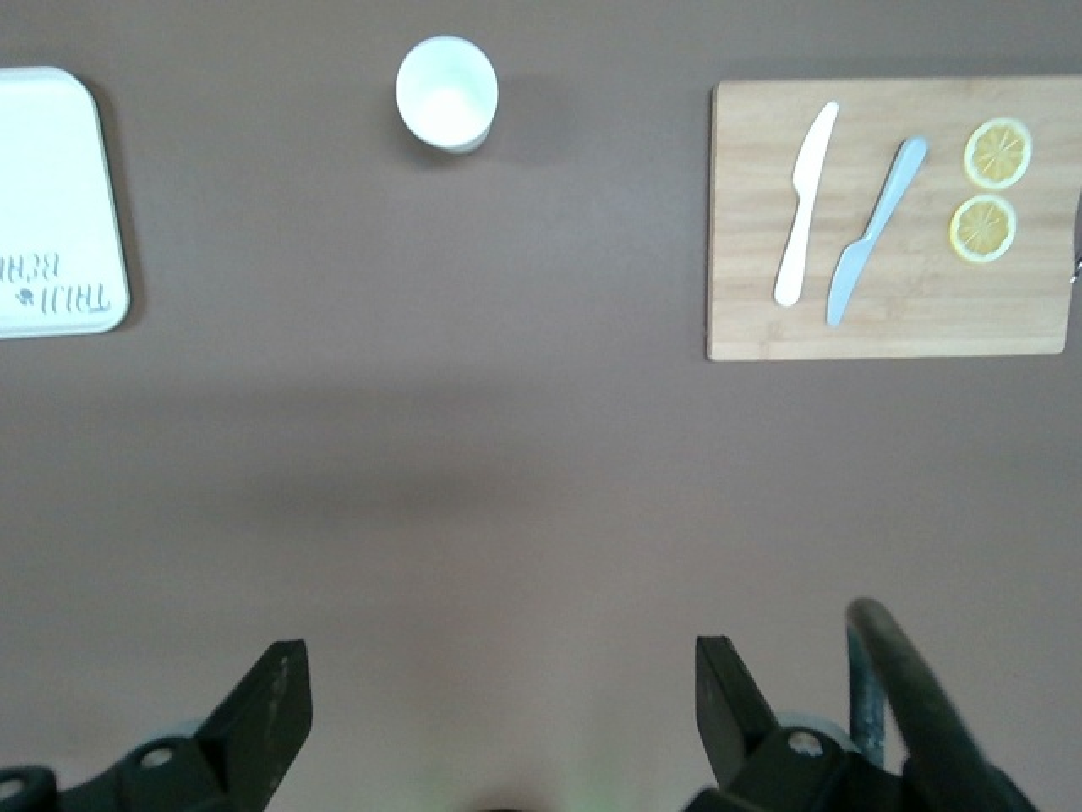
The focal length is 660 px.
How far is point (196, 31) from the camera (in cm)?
55.0
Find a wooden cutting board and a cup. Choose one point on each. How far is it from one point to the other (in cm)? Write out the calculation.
Wooden cutting board: pixel (922, 300), depth ≈ 58.7 cm
Cup: pixel (445, 85), depth ≈ 49.9 cm
Gap across the image ≈ 44.3 cm
Depth gap = 58.7 - 49.9 = 8.8 cm
Distance = sqrt(gap across the image^2 + depth gap^2) = sqrt(44.3^2 + 8.8^2) = 45.2 cm
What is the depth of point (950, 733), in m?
0.094
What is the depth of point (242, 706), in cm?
11.9
